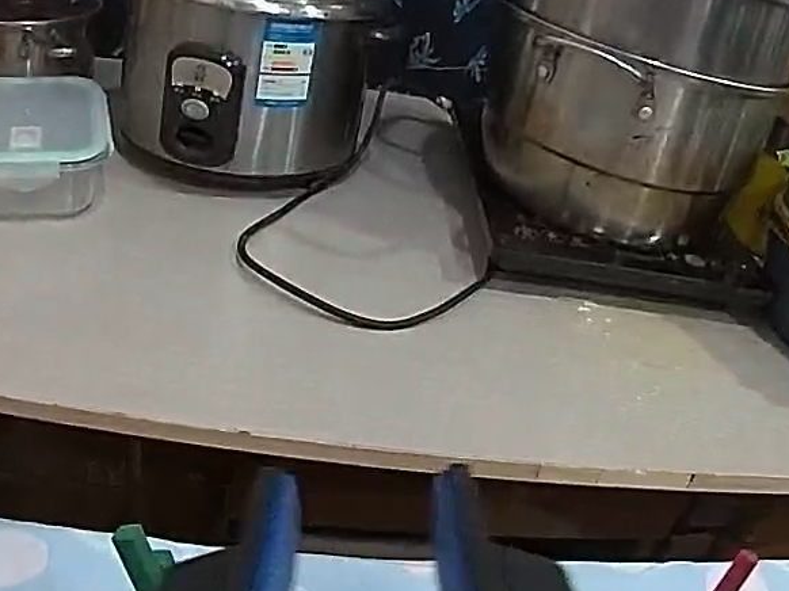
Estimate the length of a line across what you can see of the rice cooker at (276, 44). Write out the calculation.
True size ≈ 22.4 cm
Opposite edges: (125, 17), (366, 61)
Size in pixels = √((366 − 125)² + (61 − 17)²) = 245 px
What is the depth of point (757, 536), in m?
0.76
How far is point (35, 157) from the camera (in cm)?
63.1
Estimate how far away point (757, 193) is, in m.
0.77
